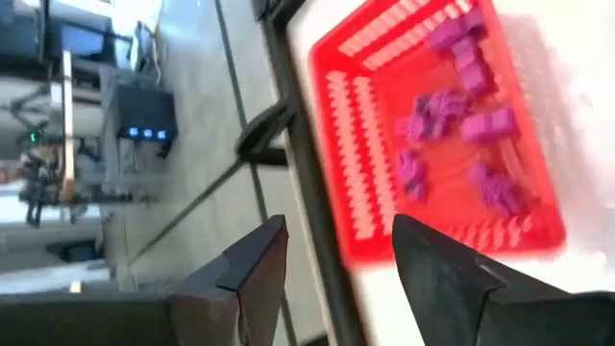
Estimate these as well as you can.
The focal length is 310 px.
The axial distance from the jaws to the red basket at (x=377, y=67) is 14.4 cm.
Seen from the wrist camera, the red basket at (x=377, y=67) sits off the gripper axis vertically, at 5.2 cm up.
Horizontally, the red basket at (x=377, y=67) is offset from the gripper to the right.
